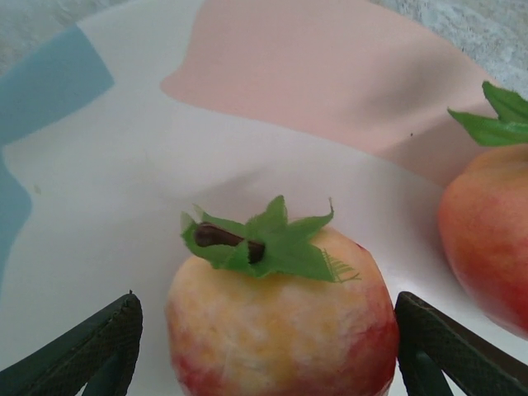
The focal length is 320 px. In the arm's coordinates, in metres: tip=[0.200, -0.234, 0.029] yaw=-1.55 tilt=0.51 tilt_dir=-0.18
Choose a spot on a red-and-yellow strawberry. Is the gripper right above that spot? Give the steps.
Red-and-yellow strawberry: pixel (280, 326)
Spot straight below the gripper: (267, 310)
Error right in the image ≈ 0.001 m
Error up in the image ≈ 0.003 m
Image right, in the arm's axes = (cos(yaw), sin(yaw)) = (cos(-1.55), sin(-1.55)) = (0.021, -1.000)
Image up, in the arm's axes = (-sin(yaw), cos(yaw)) = (1.000, 0.021)
Move = error right × image right + error up × image up = 0.001 × (0.021, -1.000) + 0.003 × (1.000, 0.021) = (0.003, -0.001) m
Goal = tip + move = (0.200, -0.234) + (0.003, -0.001) = (0.203, -0.235) m
Distance to move = √(0.003² + (-0.001)²) = 0.003 m
Lined up (within 0.02 m)? 0.003 < 0.02, so yes
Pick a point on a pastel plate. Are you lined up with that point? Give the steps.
Pastel plate: pixel (124, 173)
Spot straight below the gripper: (267, 310)
Error right in the image ≈ -0.047 m
Error up in the image ≈ 0.043 m
Image right, in the arm's axes = (cos(yaw), sin(yaw)) = (cos(-1.55), sin(-1.55)) = (0.021, -1.000)
Image up, in the arm's axes = (-sin(yaw), cos(yaw)) = (1.000, 0.021)
Move = error right × image right + error up × image up = -0.047 × (0.021, -1.000) + 0.043 × (1.000, 0.021) = (0.042, 0.048) m
Goal = tip + move = (0.200, -0.234) + (0.042, 0.048) = (0.242, -0.186) m
Distance to move = √(0.042² + 0.048²) = 0.064 m
Lined up (within 0.02 m)? 0.064 ≥ 0.02, so no
